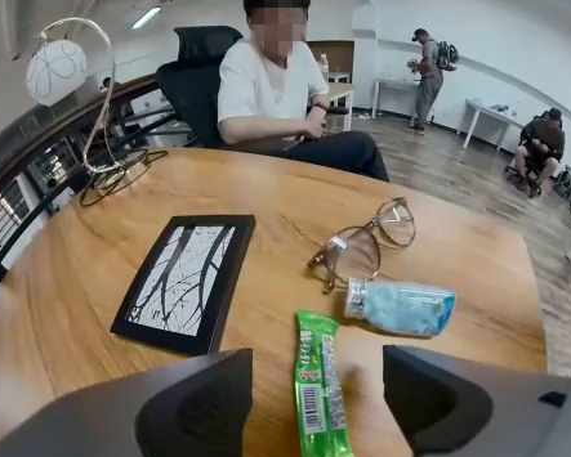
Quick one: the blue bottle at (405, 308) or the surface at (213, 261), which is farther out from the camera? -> the surface at (213, 261)
